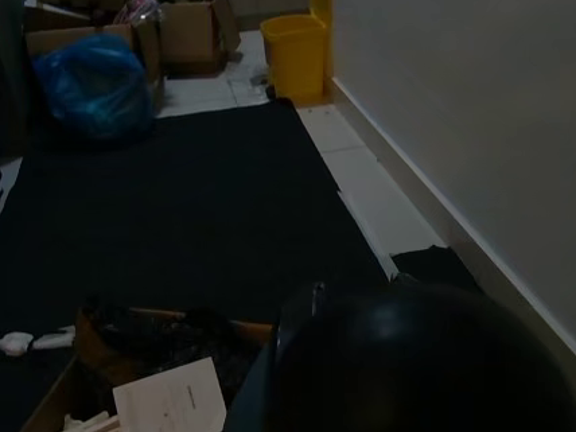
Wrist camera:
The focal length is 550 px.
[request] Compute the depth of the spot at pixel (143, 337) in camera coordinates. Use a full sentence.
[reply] The distance between the lens and the spot at pixel (143, 337) is 72.9 centimeters.
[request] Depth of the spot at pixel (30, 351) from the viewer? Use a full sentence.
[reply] The camera's distance to the spot at pixel (30, 351) comes out to 98.2 centimeters.
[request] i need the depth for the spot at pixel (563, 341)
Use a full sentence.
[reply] Along the camera's viewing axis, the spot at pixel (563, 341) is 80.7 centimeters out.
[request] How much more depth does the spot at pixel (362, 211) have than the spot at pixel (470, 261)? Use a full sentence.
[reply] In this image, the spot at pixel (362, 211) is behind the spot at pixel (470, 261) by roughly 21.5 centimeters.
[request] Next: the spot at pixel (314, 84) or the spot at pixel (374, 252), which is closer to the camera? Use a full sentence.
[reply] Of the spot at pixel (314, 84) and the spot at pixel (374, 252), the shallower in depth is the spot at pixel (374, 252).
